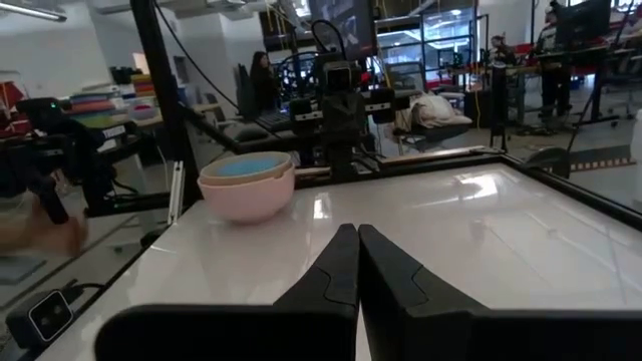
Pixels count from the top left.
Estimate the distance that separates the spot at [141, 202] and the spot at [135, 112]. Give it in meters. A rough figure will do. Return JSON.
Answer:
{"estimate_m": 1.6}
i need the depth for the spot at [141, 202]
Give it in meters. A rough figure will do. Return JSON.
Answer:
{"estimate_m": 0.8}
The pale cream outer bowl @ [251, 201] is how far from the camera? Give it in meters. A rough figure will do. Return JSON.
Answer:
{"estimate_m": 0.5}
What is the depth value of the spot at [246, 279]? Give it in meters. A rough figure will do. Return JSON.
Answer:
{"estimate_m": 0.4}
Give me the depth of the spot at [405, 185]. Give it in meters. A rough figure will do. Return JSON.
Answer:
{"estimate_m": 0.7}
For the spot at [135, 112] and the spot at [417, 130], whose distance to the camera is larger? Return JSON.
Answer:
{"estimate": "spot at [417, 130]"}
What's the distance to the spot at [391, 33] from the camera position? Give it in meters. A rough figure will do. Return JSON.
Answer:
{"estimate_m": 4.6}
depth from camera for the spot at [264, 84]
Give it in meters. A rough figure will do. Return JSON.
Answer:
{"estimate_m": 4.4}
